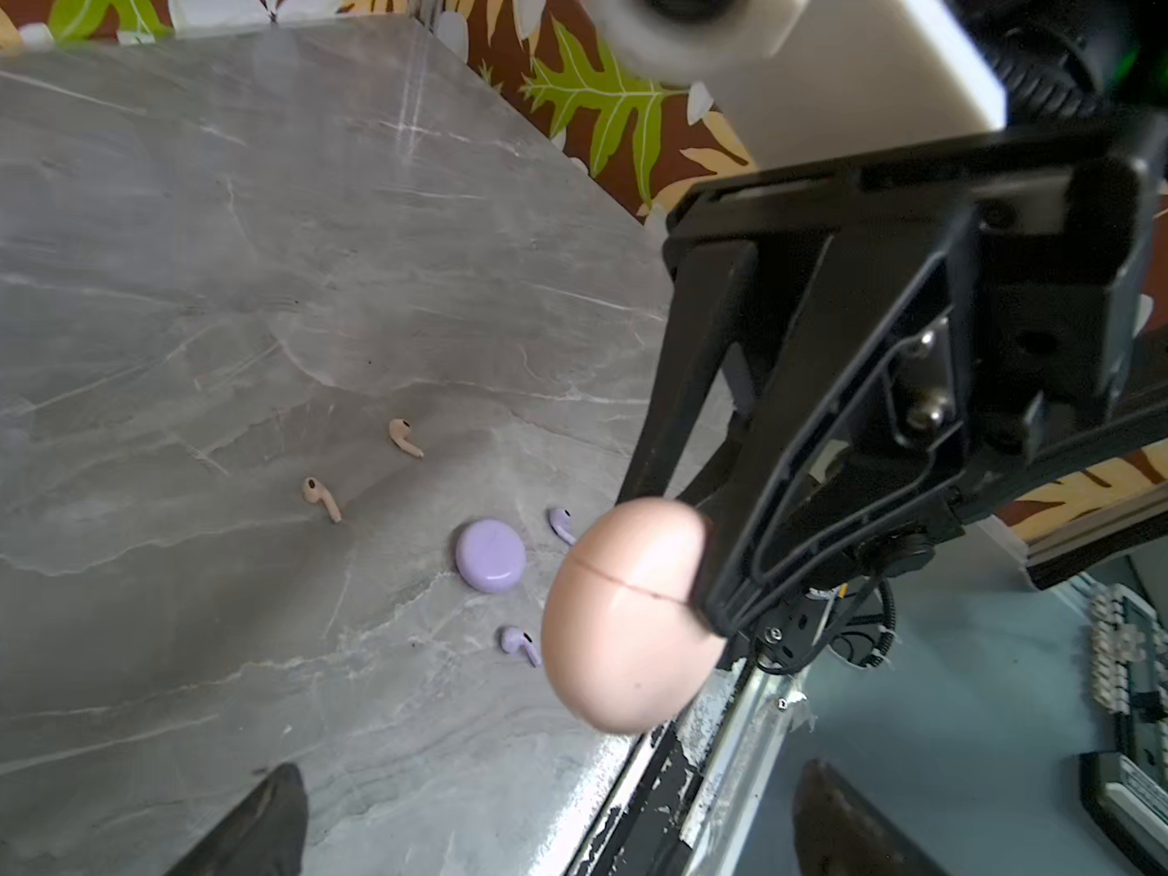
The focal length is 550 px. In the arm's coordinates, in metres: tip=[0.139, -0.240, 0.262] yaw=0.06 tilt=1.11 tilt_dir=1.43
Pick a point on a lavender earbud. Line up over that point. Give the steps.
Lavender earbud: at (517, 642)
Where the gripper would land: (370, 860)
Offset right in the image: about 0.073 m
Offset up in the image: about 0.116 m
Image right, in the arm's axes = (cos(yaw), sin(yaw)) = (cos(0.06), sin(0.06)) = (0.998, 0.060)
Image up, in the arm's axes = (-sin(yaw), cos(yaw)) = (-0.060, 0.998)
Move = offset right * image right + offset up * image up = 0.073 * (0.998, 0.060) + 0.116 * (-0.060, 0.998) = (0.066, 0.120) m
Goal = tip + move = (0.139, -0.240) + (0.066, 0.120) = (0.205, -0.120) m
Length of the move = sqrt(0.066^2 + 0.120^2) = 0.137 m
Lined up already (within 0.02 m)? 0.137 >= 0.02, so no
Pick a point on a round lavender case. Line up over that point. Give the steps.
Round lavender case: at (490, 554)
Where the gripper would land: (370, 860)
Offset right in the image: about 0.047 m
Offset up in the image: about 0.164 m
Image right, in the arm's axes = (cos(yaw), sin(yaw)) = (cos(0.06), sin(0.06)) = (0.998, 0.060)
Image up, in the arm's axes = (-sin(yaw), cos(yaw)) = (-0.060, 0.998)
Move = offset right * image right + offset up * image up = 0.047 * (0.998, 0.060) + 0.164 * (-0.060, 0.998) = (0.037, 0.166) m
Goal = tip + move = (0.139, -0.240) + (0.037, 0.166) = (0.176, -0.074) m
Length of the move = sqrt(0.037^2 + 0.166^2) = 0.170 m
Lined up already (within 0.02 m)? 0.170 >= 0.02, so no
